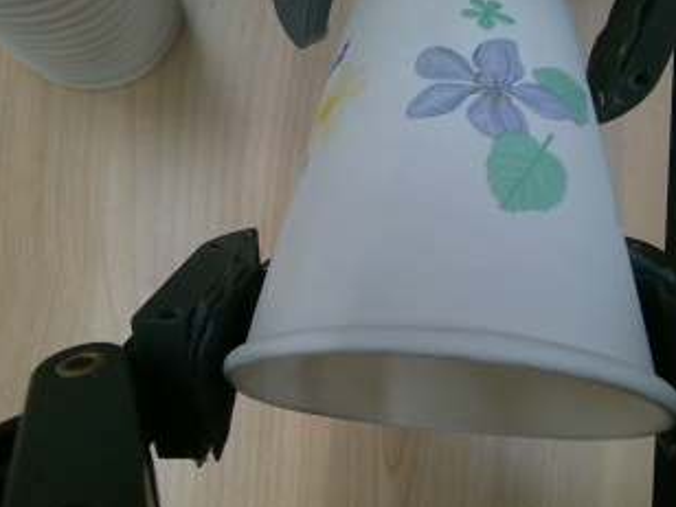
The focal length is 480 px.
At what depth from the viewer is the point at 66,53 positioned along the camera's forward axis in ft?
0.589

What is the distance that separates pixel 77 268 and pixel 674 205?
284 mm

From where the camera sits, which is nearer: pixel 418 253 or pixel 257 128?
pixel 418 253

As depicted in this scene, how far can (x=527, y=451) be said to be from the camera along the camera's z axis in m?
0.210

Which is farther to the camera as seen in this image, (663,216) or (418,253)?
(663,216)

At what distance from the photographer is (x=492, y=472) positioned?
0.209 metres

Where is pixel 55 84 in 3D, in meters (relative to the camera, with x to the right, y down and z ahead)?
(-0.119, -0.072, 0.210)

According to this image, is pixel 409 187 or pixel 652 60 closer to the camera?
pixel 409 187

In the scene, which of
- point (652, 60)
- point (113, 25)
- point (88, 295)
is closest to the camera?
point (652, 60)

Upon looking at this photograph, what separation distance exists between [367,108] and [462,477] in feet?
0.614

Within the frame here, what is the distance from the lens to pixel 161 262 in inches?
8.17

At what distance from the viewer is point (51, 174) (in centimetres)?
20.8

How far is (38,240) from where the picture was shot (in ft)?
0.676

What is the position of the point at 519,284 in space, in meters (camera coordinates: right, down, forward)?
(0.023, 0.004, 0.059)

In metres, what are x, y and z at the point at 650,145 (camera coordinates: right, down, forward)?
(0.152, -0.052, 0.220)

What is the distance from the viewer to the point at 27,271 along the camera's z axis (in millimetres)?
205

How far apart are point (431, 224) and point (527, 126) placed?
0.075ft

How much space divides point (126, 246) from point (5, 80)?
0.086 meters

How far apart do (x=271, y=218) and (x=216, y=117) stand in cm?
5.0

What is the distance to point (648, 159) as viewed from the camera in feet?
0.719

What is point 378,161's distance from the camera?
2.79 inches

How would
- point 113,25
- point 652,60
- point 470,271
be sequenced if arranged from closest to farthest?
point 470,271 → point 652,60 → point 113,25

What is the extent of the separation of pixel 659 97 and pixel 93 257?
272mm
